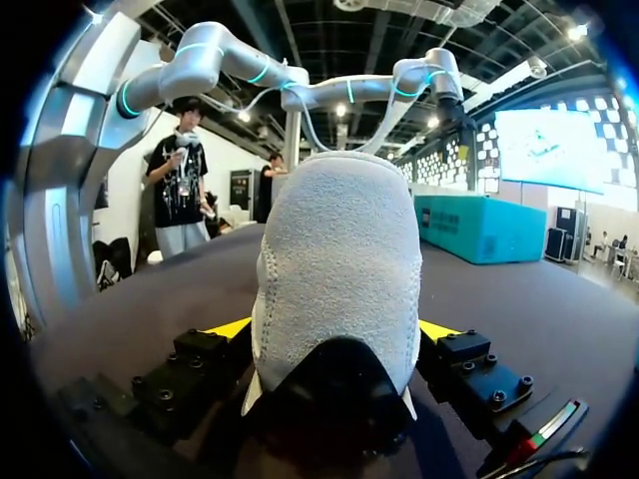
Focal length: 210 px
[request] How far is the surface at column 450, row 262 from where the picture was taken?
Options: 216 mm | 374 mm
[reply] 374 mm
[request] Determine whether the surface at column 385, row 189 is located at a distance greater than 30 mm from the camera.
Options: Yes | No
[reply] Yes
[request] If I'm looking through this camera, how far away is the surface at column 422, row 288?
Options: 263 mm | 731 mm | 157 mm | 438 mm
[reply] 263 mm
[request] How far does the camera sit from the surface at column 272, row 312?
Options: 62 mm | 98 mm
[reply] 62 mm
[request] Which is at less depth: the surface at column 286, row 325 or the surface at column 497, row 214?
Options: the surface at column 286, row 325 | the surface at column 497, row 214
[reply] the surface at column 286, row 325
[request] Depth reading at the surface at column 323, row 232?
Options: 62 mm | 126 mm
[reply] 62 mm
